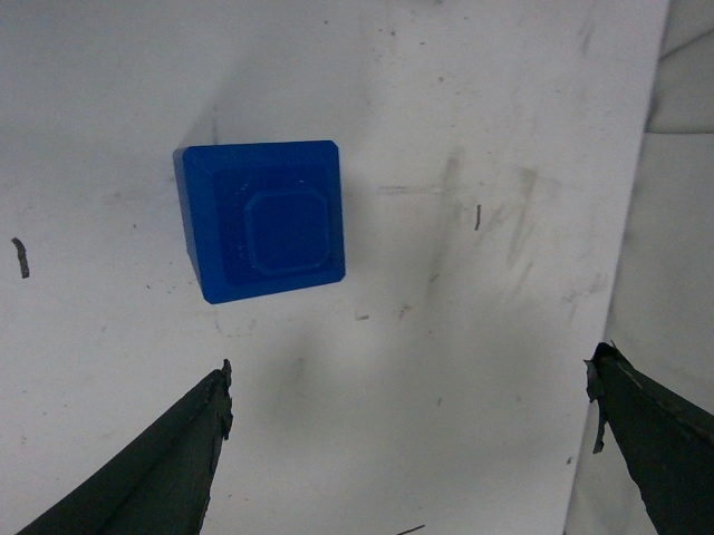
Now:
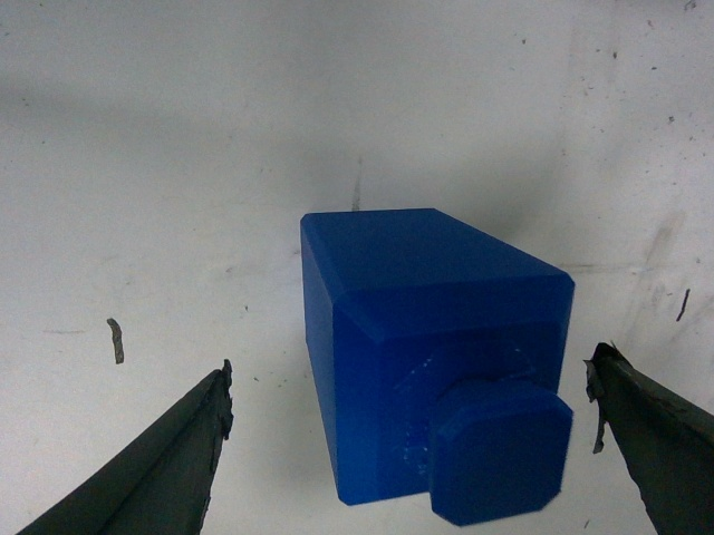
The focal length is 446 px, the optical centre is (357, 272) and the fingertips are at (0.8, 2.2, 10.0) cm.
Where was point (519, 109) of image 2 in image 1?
[330, 71]
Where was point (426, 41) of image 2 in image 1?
[253, 21]
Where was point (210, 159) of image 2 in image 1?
[92, 105]
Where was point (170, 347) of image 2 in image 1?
[70, 262]
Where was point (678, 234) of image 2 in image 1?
[463, 163]
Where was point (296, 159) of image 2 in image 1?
[163, 106]
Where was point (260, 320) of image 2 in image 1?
[147, 236]
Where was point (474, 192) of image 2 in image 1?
[306, 131]
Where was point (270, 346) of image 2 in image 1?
[158, 257]
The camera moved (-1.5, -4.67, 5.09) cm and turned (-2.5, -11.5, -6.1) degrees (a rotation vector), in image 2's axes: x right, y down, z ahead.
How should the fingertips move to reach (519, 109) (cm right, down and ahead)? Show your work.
Same point in image 1: (330, 71)
Lens distortion: small
With the camera's turn undone = (330, 71) rotated by (2.5, 11.5, 6.1) degrees = (444, 47)
Parallax in x = 444 - 519 = -75 px
Pixels from centre = 444 - 357 = 87 px
Depth = (focal length × move right - pixels from centre × move ahead) / parallax = (446 × (-1.5) - 87 × 5.09) / (-75) = (-669 - 442.83) / (-75) = -1111.83 / (-75) = 14.8 cm
Right of the camera = (x - centre x) × depth / focal length = (519 - 357) × 14.8 / 446 = 5.4 cm
Down from the camera = (y - centre y) × depth / focal length = (109 - 272) × 14.8 / 446 = -5.4 cm
From the fingertips = (right, down, depth) - fingertips = (5.4, -5.4, 14.8) - (0.8, 2.2, 10.0) = (4.6, -7.6, 4.8) cm
Would the fingertips close on that exact spot? no
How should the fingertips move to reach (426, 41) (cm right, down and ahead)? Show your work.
Same point in image 1: (253, 21)
Lens distortion: small
With the camera's turn undone = (253, 21) rotated by (2.5, 11.5, 6.1) degrees = (371, -5)
Parallax in x = 371 - 426 = -55 px
Pixels from centre = 371 - 357 = 14 px
Depth = (focal length × move right - pixels from centre × move ahead) / parallax = (446 × (-1.5) - 14 × 5.09) / (-55) = (-669 - 71.26) / (-55) = -740.26 / (-55) = 13.5 cm
Right of the camera = (x - centre x) × depth / focal length = (426 - 357) × 13.5 / 446 = 2.1 cm
Down from the camera = (y - centre y) × depth / focal length = (41 - 272) × 13.5 / 446 = -7.0 cm
From the fingertips = (right, down, depth) - fingertips = (2.1, -7.0, 13.5) - (0.8, 2.2, 10.0) = (1.3, -9.2, 3.5) cm
Would the fingertips close on that exact spot? no
